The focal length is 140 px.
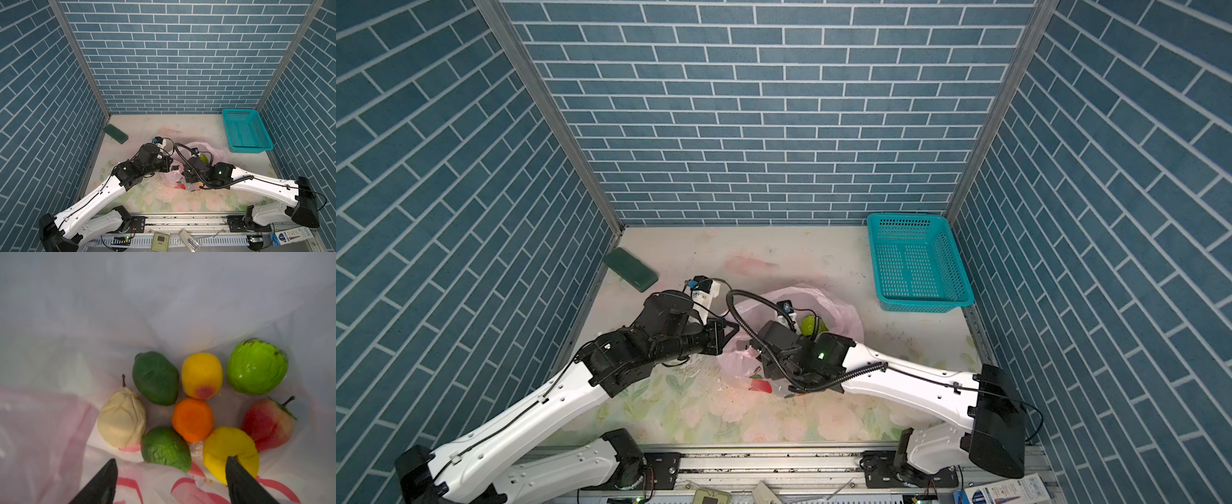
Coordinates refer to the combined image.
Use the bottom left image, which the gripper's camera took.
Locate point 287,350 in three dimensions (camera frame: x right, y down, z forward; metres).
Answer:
(0.201, -0.043, 0.237)

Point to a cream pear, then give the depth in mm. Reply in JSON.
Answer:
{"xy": [121, 418], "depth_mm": 195}

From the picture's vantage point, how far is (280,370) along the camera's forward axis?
0.607 ft

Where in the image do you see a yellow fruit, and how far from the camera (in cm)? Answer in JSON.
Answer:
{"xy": [230, 446], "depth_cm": 17.3}

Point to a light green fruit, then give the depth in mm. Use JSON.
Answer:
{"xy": [256, 367], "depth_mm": 185}

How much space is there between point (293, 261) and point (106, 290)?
14.42 inches

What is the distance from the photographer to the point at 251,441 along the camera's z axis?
0.583 ft

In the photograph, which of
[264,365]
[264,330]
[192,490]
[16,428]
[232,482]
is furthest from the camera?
[16,428]

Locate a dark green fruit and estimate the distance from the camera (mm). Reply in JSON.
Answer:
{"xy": [155, 378], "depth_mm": 203}

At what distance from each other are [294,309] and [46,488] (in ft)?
1.743

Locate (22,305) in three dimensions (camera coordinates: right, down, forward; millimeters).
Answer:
(-338, -157, 339)

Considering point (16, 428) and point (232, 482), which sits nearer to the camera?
point (232, 482)

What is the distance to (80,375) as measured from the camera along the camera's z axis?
284mm

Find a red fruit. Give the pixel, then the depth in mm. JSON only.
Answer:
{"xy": [268, 422], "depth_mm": 188}

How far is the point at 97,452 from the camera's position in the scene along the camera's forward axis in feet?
0.818

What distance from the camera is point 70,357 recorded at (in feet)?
0.966

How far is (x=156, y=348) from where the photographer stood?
27.1 centimetres

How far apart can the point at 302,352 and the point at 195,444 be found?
8.93 inches

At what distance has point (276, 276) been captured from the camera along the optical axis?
0.264 metres

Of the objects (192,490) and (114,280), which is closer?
(192,490)

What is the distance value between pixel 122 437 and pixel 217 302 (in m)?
0.273

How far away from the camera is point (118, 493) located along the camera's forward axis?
230 millimetres

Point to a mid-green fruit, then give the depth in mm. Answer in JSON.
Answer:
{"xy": [165, 449], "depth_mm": 189}
